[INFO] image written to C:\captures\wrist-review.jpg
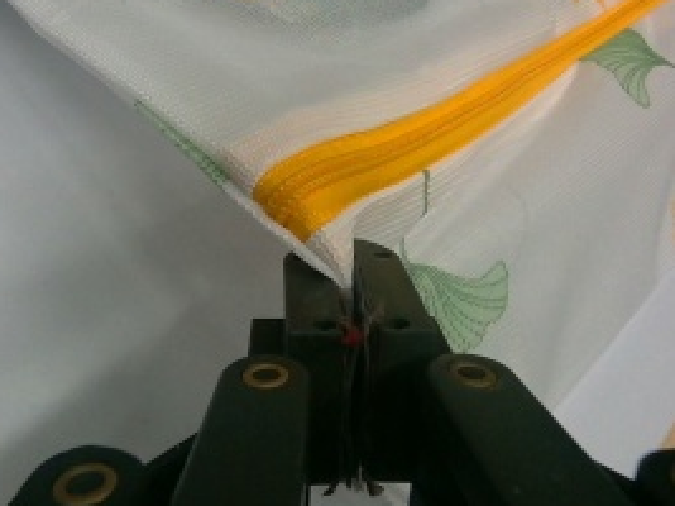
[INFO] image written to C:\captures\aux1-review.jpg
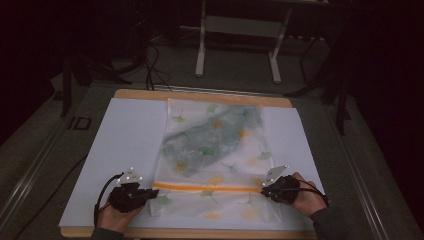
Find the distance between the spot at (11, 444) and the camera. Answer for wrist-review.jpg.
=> roughly 0.114 m
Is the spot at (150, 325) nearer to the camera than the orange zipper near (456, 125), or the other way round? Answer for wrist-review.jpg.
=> the spot at (150, 325)
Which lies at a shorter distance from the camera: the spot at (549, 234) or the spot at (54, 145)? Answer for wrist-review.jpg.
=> the spot at (54, 145)
